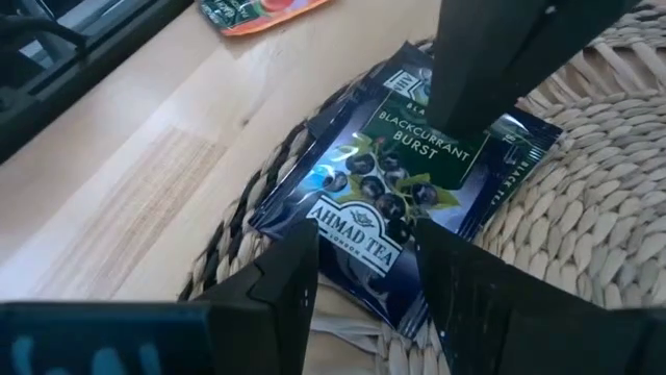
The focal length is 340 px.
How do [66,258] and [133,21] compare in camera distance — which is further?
[133,21]

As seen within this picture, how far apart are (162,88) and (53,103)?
5.3 centimetres

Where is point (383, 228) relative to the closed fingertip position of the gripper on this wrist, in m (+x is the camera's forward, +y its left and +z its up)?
(0.002, -0.006, 0.005)

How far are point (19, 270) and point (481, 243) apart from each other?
158 mm

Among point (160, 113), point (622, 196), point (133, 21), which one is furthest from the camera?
point (133, 21)

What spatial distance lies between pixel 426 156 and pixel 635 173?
0.258 ft

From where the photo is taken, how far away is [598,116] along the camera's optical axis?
140 mm

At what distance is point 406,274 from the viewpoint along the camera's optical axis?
0.342 feet

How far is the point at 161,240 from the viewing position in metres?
0.12

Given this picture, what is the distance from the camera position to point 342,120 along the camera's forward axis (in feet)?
0.44

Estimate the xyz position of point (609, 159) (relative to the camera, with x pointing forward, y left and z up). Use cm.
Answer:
(12.8, -10.5, 1.1)

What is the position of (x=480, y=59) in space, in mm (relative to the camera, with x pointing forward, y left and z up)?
(68, -29, 26)

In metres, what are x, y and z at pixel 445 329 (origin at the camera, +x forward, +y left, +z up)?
(0.086, -0.029, -0.036)

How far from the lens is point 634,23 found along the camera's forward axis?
0.17 metres

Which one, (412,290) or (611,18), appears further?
(412,290)

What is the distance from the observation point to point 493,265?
0.08 m

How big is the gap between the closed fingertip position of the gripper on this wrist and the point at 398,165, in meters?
0.03

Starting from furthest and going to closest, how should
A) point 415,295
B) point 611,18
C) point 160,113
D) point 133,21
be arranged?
point 133,21, point 160,113, point 415,295, point 611,18

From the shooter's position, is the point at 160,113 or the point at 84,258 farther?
the point at 160,113

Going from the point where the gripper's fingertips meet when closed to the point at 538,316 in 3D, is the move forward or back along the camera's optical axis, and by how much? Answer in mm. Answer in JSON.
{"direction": "back", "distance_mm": 53}

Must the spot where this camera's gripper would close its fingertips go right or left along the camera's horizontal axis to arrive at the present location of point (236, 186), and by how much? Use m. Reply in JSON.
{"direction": "left", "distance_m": 0.048}

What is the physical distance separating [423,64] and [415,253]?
0.09 m

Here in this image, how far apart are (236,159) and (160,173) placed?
1.21 inches

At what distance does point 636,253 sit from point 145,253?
16.4 centimetres

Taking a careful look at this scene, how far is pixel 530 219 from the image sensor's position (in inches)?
4.56

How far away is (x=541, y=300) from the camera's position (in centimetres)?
6.2

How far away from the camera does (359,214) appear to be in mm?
113
